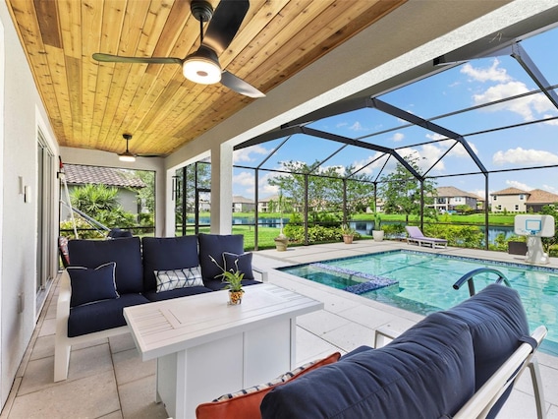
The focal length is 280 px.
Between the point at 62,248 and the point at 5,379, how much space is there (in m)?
2.27

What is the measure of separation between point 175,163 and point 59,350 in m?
5.40

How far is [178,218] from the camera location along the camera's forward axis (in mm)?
7859

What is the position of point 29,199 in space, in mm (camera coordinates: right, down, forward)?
(-2359, -98, 2715)

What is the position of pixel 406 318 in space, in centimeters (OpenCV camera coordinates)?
(141, 120, 298)

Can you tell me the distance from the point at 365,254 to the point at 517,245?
3.84 metres

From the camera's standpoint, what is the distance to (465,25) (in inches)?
68.9

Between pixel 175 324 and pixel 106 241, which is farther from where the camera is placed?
pixel 106 241

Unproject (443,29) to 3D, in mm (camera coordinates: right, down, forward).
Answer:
(1133, -1232, 1850)

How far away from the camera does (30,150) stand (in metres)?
2.84

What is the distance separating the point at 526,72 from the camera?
3.68 metres

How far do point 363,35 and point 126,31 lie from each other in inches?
80.6

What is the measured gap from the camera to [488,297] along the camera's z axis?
118cm

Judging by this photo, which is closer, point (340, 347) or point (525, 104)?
point (340, 347)

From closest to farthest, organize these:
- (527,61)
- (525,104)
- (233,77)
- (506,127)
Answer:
1. (233,77)
2. (527,61)
3. (525,104)
4. (506,127)

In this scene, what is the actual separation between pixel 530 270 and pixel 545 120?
3.09 m

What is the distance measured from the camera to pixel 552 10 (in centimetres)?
259

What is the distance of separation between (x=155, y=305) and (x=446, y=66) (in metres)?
4.41

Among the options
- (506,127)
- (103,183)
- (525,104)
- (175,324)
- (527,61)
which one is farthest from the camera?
(103,183)

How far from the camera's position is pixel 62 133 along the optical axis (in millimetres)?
5631

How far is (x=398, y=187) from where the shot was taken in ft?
33.1

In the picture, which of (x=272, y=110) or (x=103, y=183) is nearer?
(x=272, y=110)

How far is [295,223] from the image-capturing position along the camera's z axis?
30.0ft
